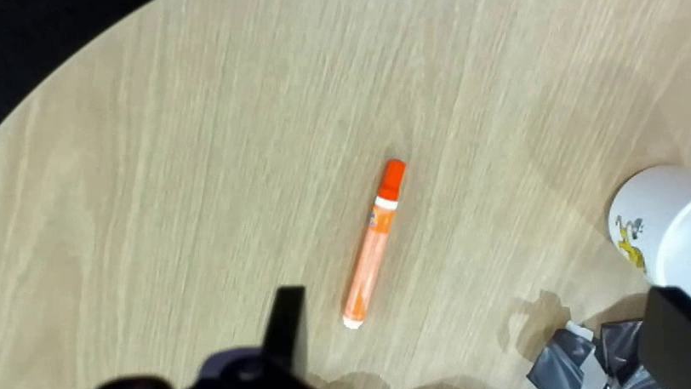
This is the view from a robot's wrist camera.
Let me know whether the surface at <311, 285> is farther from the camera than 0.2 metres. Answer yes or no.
yes
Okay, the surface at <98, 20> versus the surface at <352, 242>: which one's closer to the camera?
The surface at <352, 242> sits closer.
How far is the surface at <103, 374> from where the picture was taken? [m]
It's roughly 0.47 metres from the lens.
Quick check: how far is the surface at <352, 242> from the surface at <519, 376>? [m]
Roughly 0.19 metres in a straight line.
